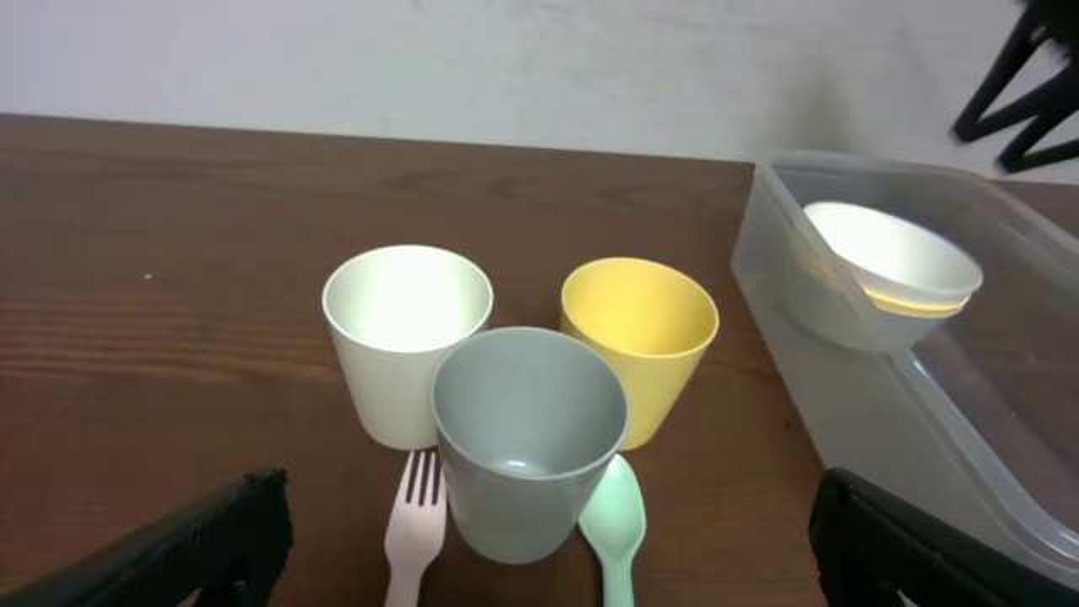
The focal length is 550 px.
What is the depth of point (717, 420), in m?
0.32
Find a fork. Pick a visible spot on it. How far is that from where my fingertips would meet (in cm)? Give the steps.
Where the fingertips would meet: pixel (539, 498), depth ~ 9.5 cm
Fork: pixel (417, 516), depth ~ 25.2 cm
Forward = object depth - fingertip depth = 25.2 - 9.5 = 15.7 cm
Right of the fingertips ~ -5.8 cm
Down from the fingertips ~ 6.4 cm
Distance = sqrt(forward**2 + right**2 + down**2) = sqrt(15.7**2 + (-5.8)**2 + 6.4**2) = 17.9 cm
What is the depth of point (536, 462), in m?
0.28
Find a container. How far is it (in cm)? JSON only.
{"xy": [941, 415], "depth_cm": 21.3}
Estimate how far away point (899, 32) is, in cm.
56.0
